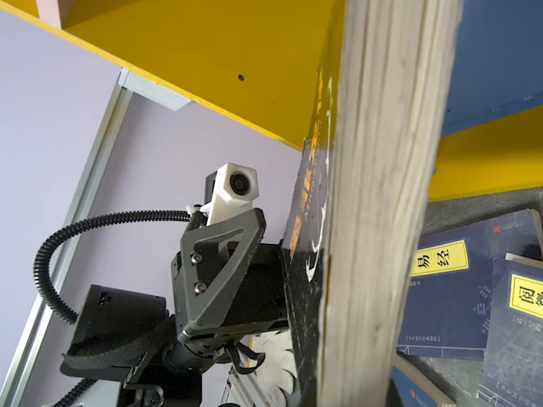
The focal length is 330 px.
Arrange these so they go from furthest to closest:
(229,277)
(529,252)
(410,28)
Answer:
(529,252) > (229,277) > (410,28)

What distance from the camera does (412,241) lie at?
0.057 meters

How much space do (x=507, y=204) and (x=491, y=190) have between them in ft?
0.074

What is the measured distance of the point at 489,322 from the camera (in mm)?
268

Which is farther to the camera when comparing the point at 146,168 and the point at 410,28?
the point at 146,168

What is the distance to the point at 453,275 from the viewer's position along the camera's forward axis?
0.335m

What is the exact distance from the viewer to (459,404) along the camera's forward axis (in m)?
0.301

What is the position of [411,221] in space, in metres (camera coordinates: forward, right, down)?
(0.056, 0.026, 0.003)

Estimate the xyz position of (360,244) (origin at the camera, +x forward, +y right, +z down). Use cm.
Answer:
(5.8, 1.7, 0.7)

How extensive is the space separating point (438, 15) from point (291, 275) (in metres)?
0.176

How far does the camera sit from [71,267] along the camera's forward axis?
70.8 centimetres

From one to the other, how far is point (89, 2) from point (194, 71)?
0.266ft

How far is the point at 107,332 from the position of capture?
0.957ft

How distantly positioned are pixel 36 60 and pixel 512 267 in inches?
30.46

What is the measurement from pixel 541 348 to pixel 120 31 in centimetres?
42.1

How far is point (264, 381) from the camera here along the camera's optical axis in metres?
0.666

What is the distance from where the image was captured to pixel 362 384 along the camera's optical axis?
0.064m

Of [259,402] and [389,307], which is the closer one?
[389,307]

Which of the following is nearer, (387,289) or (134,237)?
(387,289)

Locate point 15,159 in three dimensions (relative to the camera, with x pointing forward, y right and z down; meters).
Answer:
(0.669, -0.410, -0.068)

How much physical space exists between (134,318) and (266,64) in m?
0.251

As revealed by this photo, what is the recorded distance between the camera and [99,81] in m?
0.698

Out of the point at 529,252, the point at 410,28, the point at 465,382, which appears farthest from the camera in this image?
the point at 465,382
